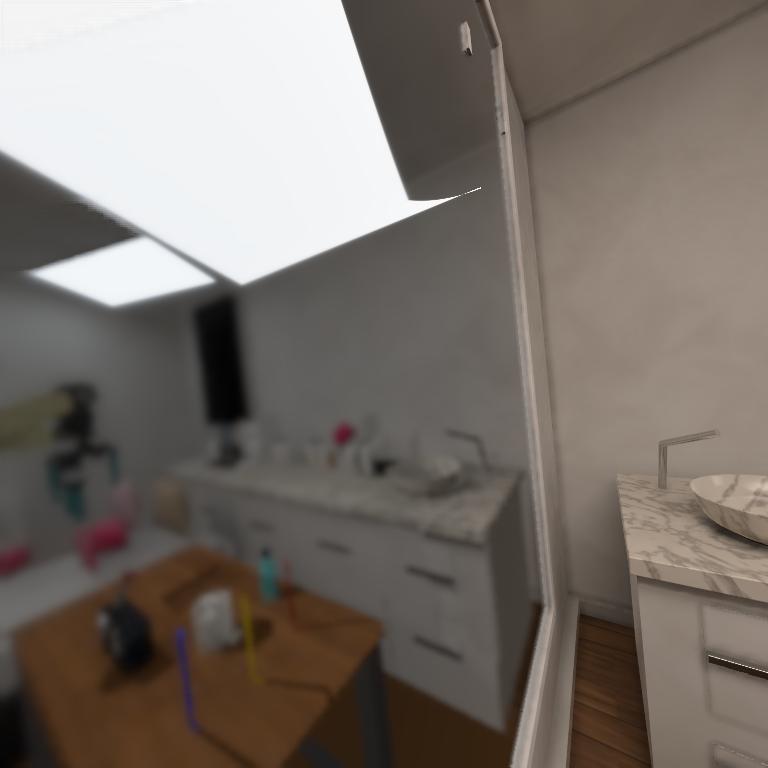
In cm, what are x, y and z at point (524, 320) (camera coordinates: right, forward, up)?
(46.9, 105.9, 21.2)

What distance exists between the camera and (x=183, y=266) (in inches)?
7.61

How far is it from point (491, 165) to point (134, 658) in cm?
111.5

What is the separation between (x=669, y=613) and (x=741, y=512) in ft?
1.272

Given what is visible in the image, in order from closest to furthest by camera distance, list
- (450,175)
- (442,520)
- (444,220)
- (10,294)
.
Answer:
(10,294) < (442,520) < (444,220) < (450,175)

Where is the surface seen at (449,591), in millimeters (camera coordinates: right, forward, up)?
(96, 463, -303)

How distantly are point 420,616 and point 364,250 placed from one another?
17.37 inches

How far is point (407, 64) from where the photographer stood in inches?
18.81

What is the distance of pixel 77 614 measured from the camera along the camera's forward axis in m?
0.145

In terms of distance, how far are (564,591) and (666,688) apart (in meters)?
0.898

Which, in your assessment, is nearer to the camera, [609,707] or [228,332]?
[228,332]

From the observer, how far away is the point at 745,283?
58.01 inches

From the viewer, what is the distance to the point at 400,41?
1.522 feet

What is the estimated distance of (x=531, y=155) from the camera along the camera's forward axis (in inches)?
75.40

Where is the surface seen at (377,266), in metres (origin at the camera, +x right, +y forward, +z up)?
(-0.008, 0.370, 0.137)

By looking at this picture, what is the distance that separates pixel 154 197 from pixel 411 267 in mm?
313

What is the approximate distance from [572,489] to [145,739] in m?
2.237

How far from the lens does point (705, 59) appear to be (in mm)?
1486

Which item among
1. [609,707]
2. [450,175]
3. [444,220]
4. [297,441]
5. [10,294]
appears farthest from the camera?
[609,707]

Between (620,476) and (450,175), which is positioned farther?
(620,476)

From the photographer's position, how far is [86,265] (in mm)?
156

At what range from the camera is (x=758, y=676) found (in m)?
0.887

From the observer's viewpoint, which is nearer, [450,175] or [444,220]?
[444,220]
